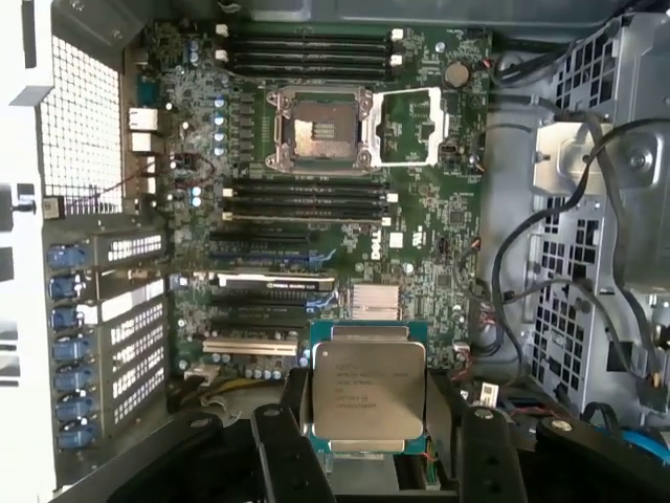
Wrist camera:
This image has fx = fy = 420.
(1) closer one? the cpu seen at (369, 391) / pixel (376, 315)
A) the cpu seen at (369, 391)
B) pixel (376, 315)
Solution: A) the cpu seen at (369, 391)
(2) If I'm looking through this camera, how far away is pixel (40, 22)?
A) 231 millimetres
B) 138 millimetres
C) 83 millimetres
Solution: A) 231 millimetres
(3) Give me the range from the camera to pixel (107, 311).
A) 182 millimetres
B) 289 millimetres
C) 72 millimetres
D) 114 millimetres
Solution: B) 289 millimetres
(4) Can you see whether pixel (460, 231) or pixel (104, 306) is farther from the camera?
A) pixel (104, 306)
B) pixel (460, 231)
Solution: B) pixel (460, 231)
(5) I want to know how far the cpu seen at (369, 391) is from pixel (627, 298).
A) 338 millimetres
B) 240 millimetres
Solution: B) 240 millimetres
